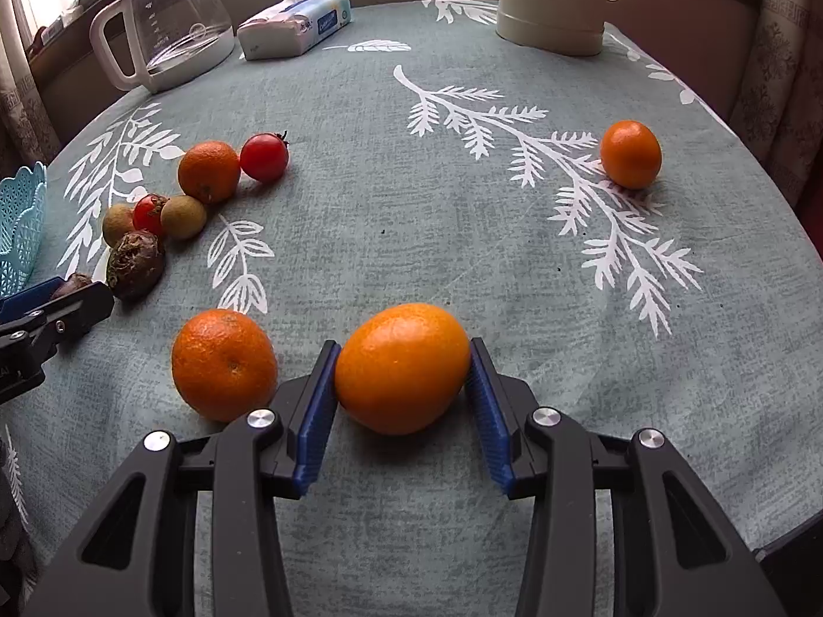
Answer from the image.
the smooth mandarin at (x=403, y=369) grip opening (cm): 4
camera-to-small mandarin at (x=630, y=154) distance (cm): 16
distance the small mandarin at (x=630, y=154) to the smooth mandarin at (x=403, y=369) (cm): 16
